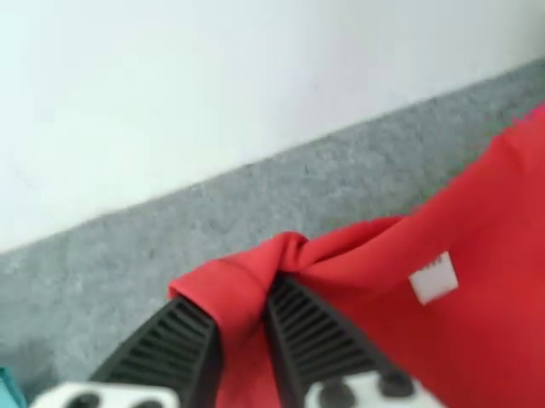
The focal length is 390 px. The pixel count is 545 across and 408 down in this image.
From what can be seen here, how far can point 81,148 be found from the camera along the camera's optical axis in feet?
1.009

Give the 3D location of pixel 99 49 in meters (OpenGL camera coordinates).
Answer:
(-0.109, 0.100, -0.255)

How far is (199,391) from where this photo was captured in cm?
8.5

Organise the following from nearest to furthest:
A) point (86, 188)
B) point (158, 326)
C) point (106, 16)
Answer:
point (158, 326)
point (106, 16)
point (86, 188)

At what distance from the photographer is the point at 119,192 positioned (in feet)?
1.133

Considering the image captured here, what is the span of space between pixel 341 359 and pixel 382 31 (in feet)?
0.861

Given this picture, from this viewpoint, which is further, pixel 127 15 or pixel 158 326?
pixel 127 15

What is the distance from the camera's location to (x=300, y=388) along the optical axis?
0.264 ft

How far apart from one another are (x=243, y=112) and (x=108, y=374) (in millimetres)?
250

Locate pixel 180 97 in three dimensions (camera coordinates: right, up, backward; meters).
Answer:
(-0.063, 0.077, -0.287)

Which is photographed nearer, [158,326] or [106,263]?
[158,326]

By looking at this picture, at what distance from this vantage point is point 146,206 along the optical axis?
33.2 cm

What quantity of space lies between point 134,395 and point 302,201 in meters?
0.239

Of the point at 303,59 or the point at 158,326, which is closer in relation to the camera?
the point at 158,326

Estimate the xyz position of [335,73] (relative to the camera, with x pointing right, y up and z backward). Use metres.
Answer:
(0.054, 0.100, -0.301)

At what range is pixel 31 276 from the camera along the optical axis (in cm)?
32.3

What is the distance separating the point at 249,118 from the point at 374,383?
26.0 cm

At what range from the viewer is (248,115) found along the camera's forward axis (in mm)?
309

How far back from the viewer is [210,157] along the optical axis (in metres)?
0.333

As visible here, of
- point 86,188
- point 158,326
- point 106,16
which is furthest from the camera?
point 86,188

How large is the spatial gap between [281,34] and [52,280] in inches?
10.27

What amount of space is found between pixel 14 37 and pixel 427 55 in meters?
0.293

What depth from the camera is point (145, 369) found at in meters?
0.084
